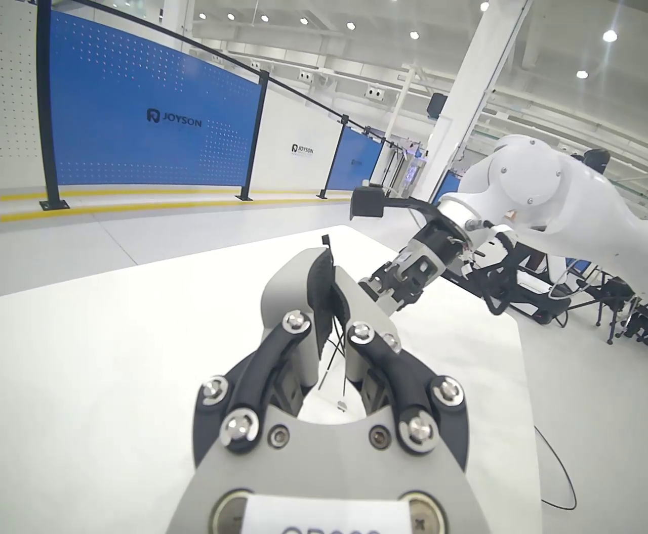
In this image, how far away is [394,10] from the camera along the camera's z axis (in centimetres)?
373.8

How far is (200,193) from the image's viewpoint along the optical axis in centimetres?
220.6

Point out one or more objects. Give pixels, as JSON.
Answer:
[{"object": "thin black zip tie", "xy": [326, 243]}]

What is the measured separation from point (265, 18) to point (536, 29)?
4.509m

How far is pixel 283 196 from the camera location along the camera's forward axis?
9.974ft

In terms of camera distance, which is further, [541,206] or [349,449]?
[541,206]

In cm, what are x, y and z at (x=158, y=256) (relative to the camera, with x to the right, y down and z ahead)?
(-97.3, -5.9, 134.4)

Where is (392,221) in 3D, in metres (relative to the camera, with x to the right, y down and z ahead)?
(0.940, -0.677, 3.578)

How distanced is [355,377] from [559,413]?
1.781 m

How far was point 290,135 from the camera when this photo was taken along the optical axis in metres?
2.631

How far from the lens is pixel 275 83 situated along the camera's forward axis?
2.159 metres

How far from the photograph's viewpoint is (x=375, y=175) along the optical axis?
14.378 feet

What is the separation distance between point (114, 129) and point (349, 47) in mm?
4866

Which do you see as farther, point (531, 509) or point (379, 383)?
point (531, 509)

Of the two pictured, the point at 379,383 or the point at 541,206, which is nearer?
the point at 379,383

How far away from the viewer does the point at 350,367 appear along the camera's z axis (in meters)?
0.090

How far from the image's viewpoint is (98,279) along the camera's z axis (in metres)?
0.309

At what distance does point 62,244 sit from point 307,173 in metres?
2.544
